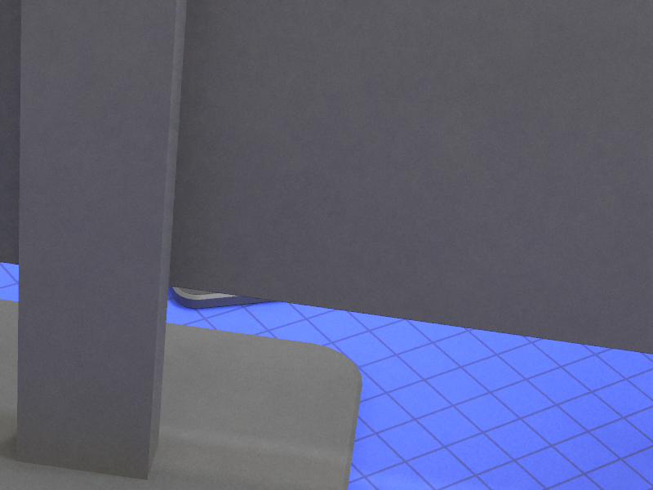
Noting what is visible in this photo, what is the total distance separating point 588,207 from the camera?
676 mm

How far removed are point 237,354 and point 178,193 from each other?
0.471ft

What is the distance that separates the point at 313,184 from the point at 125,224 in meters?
0.07

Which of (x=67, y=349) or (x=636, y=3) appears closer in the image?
(x=636, y=3)

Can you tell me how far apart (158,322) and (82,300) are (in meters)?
0.03

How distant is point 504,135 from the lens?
26.14 inches

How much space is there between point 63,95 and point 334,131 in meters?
0.10

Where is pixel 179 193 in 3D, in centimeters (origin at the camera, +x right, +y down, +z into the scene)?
(-5.7, -2.0, 69.1)

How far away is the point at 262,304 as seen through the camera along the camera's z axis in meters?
0.87

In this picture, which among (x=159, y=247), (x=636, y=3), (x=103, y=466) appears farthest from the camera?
(x=103, y=466)

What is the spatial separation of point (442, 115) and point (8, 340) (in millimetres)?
254

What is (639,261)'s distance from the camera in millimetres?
687

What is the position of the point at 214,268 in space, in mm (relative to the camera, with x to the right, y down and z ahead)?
(-45, 9, 708)

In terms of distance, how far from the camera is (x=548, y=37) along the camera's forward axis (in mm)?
641

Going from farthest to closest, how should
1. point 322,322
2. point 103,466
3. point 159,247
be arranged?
point 322,322 > point 103,466 > point 159,247

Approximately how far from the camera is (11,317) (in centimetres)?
82.2

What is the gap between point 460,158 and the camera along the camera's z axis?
0.67 meters

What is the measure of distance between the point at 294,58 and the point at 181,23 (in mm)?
45

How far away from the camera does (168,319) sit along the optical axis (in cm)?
85.0

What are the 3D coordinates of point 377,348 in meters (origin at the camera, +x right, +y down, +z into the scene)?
(0.024, 0.049, 0.848)

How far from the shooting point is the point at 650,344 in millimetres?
706

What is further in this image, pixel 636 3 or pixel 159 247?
pixel 159 247
